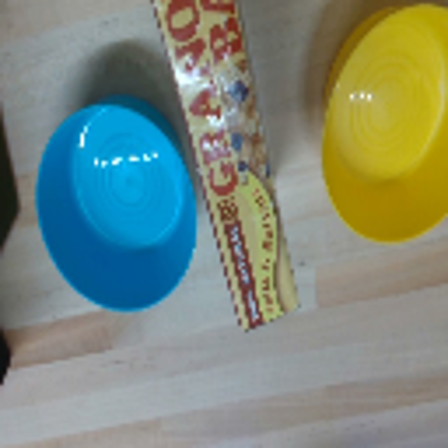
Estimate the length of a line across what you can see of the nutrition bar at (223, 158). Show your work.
True span ≈ 3.2 cm
Edge pixels: (202, 164), (263, 148)
Span in pixels = sqrt((263 - 202)^2 + (164 - 148)^2) = 63 px
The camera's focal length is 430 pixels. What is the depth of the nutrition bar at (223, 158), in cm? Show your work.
Distance = focal length * true span / span in pixels = 430 * 3.2 / 63 = 21.8 cm
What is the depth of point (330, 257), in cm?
39.1
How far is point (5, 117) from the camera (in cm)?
34.7
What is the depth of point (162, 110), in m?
0.34
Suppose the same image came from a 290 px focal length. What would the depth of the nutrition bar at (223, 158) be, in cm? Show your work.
Distance = focal length * true span / span in pixels = 290 * 3.2 / 63 = 14.7 cm
